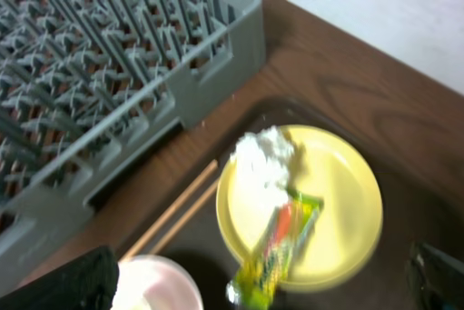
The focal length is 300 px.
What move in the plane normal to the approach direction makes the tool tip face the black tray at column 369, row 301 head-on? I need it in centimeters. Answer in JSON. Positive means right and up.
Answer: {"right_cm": 11.8, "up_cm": -19.0}
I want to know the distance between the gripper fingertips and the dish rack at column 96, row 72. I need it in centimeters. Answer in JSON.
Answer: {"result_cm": 43.1}
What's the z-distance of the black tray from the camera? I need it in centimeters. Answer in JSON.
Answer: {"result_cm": 30.9}
